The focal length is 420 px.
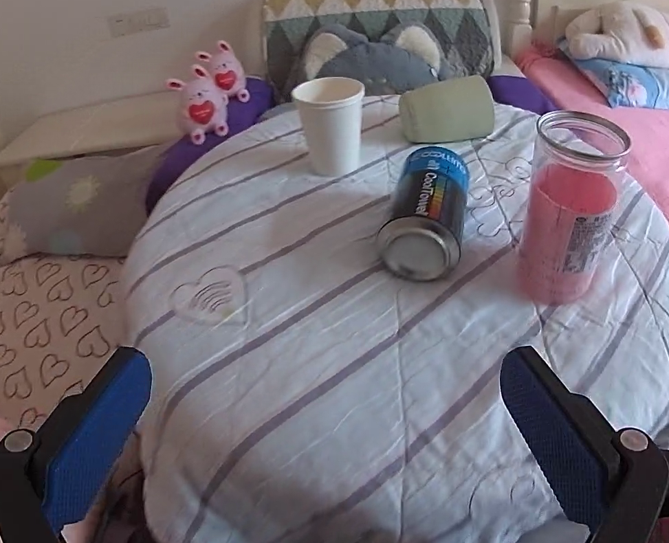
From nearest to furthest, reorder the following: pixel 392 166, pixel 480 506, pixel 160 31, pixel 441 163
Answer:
pixel 480 506 < pixel 441 163 < pixel 392 166 < pixel 160 31

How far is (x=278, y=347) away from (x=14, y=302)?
1.05 metres

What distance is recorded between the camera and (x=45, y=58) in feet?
4.24

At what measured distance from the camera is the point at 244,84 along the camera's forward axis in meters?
1.01

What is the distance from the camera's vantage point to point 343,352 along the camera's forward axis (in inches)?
11.31

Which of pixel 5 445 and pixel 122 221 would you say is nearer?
pixel 5 445

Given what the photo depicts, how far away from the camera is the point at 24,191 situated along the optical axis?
3.483ft

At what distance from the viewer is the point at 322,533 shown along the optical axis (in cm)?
25.4

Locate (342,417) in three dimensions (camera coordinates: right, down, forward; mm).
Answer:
(5, 91, 254)

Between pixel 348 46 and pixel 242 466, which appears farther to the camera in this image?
pixel 348 46

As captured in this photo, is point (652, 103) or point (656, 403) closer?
point (656, 403)

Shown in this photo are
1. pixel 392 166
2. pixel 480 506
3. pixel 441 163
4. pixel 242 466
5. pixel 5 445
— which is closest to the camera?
pixel 5 445

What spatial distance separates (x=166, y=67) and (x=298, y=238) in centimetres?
133.5

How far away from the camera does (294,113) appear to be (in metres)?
0.58

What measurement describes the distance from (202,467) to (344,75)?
0.98 metres

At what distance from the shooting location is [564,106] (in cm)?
91.0

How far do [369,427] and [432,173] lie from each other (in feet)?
0.67

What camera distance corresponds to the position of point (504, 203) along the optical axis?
394 millimetres

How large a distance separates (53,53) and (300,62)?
3.661ft

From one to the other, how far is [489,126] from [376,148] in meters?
0.14

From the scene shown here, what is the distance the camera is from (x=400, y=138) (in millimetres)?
501

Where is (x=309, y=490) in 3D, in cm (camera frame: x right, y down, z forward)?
(-1.4, 13.2, 23.0)

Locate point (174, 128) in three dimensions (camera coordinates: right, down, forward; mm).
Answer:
(-478, -420, 1153)
